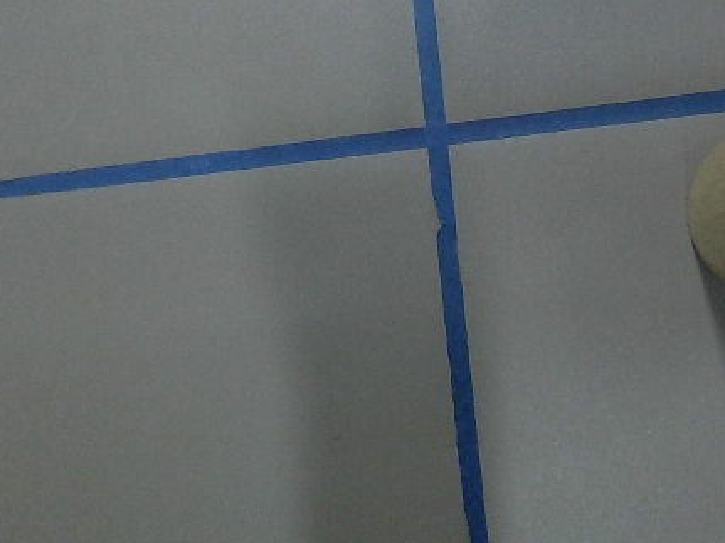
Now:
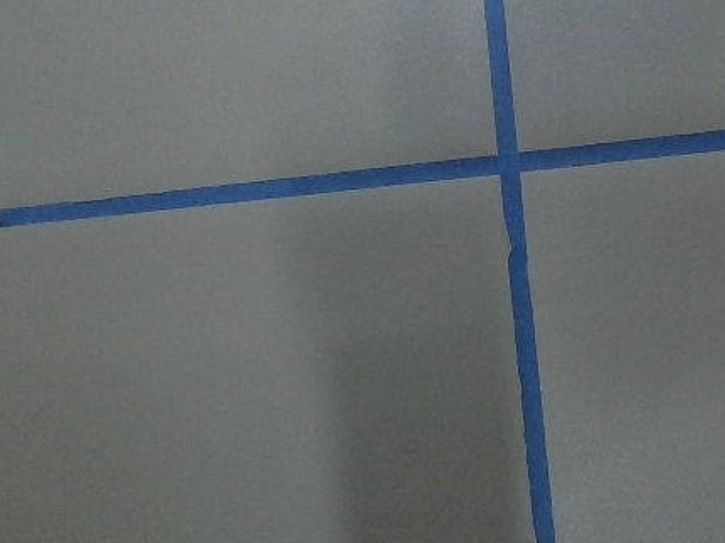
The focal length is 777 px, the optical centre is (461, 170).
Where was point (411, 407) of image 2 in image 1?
[338, 393]
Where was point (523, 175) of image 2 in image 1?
[452, 148]
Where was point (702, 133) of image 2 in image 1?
[639, 101]
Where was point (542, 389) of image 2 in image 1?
[473, 372]
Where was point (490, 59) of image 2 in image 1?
[416, 25]
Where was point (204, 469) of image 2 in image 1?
[126, 459]
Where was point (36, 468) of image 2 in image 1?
out of view
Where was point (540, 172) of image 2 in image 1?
[470, 144]
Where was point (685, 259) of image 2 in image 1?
[621, 235]
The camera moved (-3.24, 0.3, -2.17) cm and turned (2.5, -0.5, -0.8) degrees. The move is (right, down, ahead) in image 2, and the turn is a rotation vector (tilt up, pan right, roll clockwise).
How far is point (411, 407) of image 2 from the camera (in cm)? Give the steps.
Same point in image 1: (338, 393)
Lens distortion: small
Without the rotation = (338, 393) rotated by (-2.5, 0.5, 0.8) degrees = (340, 428)
Parallax in x = 340 - 411 = -71 px
Pixels from centre = 340 - 461 = -121 px
Depth = (focal length * move right - pixels from centre * move ahead) / parallax = (777 * (-3.24) - (-121) * (-2.17)) / (-71) = (-2517.48 - 262.57) / (-71) = -2780.05 / (-71) = 39.2 cm
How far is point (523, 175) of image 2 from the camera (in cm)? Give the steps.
Same point in image 1: (452, 148)
Lens distortion: small
Without the rotation = (452, 148) rotated by (-2.5, 0.5, 0.8) degrees = (459, 182)
Parallax in x = 459 - 523 = -64 px
Pixels from centre = 459 - 461 = -2 px
Depth = (focal length * move right - pixels from centre * move ahead) / parallax = (777 * (-3.24) - (-2) * (-2.17)) / (-64) = (-2517.48 - 4.34) / (-64) = -2521.82 / (-64) = 39.4 cm
